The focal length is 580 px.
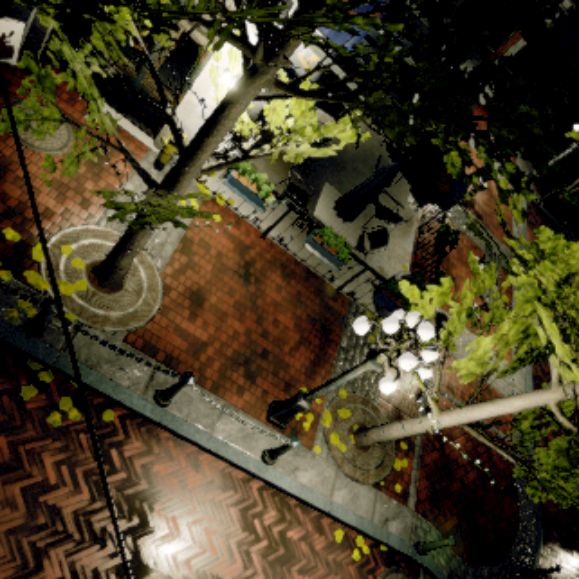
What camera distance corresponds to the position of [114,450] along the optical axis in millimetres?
8309

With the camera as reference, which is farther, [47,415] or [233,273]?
[233,273]

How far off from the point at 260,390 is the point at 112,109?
5.78 m

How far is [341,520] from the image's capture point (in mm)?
9757

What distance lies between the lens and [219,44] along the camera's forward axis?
13.3ft

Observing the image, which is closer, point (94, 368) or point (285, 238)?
point (94, 368)

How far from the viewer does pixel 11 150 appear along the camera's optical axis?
31.6ft

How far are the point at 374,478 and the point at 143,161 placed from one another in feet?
23.8

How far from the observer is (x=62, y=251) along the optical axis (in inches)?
362

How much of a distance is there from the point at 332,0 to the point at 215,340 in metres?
6.73

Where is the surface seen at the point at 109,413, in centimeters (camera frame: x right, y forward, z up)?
(-255, 852, -183)

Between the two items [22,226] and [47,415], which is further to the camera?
[22,226]

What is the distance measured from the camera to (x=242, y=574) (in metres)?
8.43

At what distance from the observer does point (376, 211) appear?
46.2 ft

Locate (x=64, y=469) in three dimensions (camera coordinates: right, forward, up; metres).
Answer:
(-2.93, 7.81, -2.41)

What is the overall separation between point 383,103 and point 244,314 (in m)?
5.90

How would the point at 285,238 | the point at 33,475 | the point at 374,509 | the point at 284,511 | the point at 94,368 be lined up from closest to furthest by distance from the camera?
the point at 33,475 → the point at 94,368 → the point at 284,511 → the point at 374,509 → the point at 285,238

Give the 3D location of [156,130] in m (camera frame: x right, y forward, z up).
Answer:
(-2.40, 11.38, 2.87)

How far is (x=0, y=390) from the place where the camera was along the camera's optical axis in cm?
788

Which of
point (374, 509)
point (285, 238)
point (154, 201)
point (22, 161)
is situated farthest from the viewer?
point (285, 238)

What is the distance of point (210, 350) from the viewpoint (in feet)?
32.6

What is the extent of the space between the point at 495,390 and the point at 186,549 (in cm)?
947

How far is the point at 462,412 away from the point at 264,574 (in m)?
3.99
